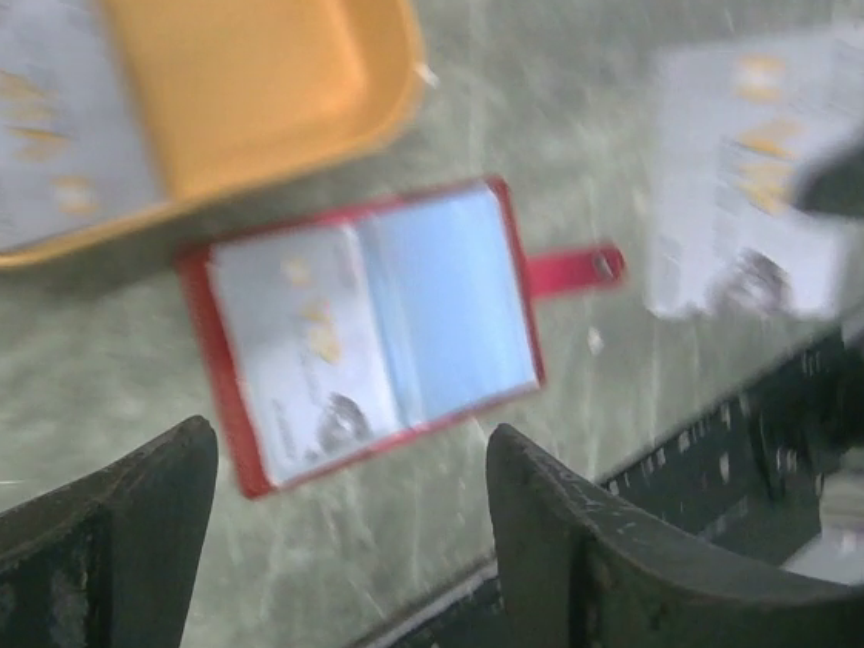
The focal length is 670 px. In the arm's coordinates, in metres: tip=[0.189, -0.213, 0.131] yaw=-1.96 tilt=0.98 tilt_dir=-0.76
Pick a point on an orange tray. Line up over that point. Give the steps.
Orange tray: at (285, 56)
Spot straight below the gripper: (209, 395)
Offset right in the picture ≈ 0.027 m
Offset up in the picture ≈ 0.135 m
Picture right, in the arm's axes = (cos(yaw), sin(yaw)) = (cos(-1.96), sin(-1.96)) = (-0.379, -0.925)
Picture up, in the arm's axes = (-sin(yaw), cos(yaw)) = (0.925, -0.379)
Move = offset right · picture right + offset up · picture up = 0.027 · (-0.379, -0.925) + 0.135 · (0.925, -0.379) = (0.115, -0.076) m
New position = tip + move = (0.189, -0.213) + (0.115, -0.076) = (0.304, -0.289) m
Length of the move = √(0.115² + (-0.076)²) = 0.138 m
Lined up before the move (within 0.02 m)? 0.138 ≥ 0.02, so no
